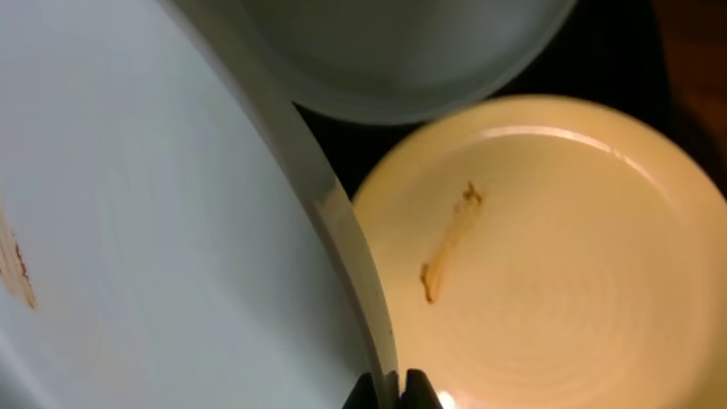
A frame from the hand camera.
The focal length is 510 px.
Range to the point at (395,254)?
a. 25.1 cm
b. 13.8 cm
a.

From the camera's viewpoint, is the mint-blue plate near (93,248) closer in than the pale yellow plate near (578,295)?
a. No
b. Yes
b.

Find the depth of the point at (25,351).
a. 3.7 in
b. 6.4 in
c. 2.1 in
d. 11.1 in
b.

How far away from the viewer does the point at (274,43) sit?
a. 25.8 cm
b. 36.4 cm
a.

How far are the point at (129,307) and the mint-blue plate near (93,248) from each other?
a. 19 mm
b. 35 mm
a.

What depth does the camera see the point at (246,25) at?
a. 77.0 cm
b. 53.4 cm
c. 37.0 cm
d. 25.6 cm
d.

